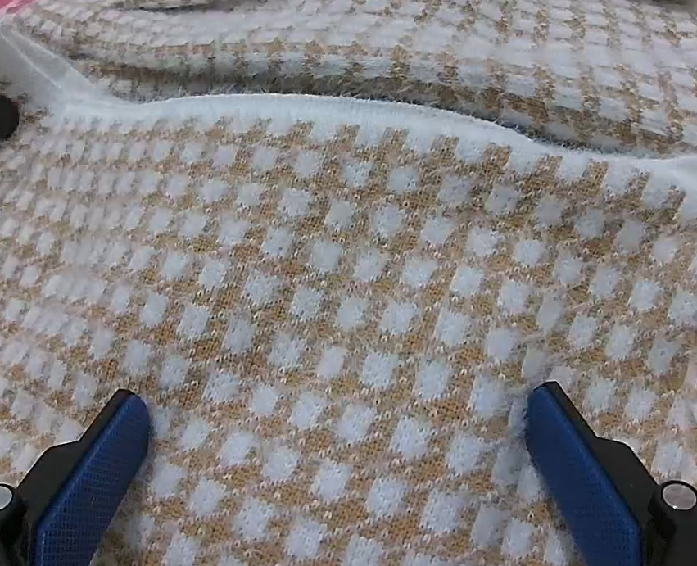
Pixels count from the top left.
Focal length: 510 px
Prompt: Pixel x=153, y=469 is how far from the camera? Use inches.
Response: Approximately 4.2 inches

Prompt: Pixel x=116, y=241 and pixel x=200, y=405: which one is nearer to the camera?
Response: Pixel x=200, y=405

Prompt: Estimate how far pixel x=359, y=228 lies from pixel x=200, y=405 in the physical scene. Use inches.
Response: Approximately 2.3 inches

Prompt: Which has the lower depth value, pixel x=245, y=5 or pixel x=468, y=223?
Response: Pixel x=468, y=223

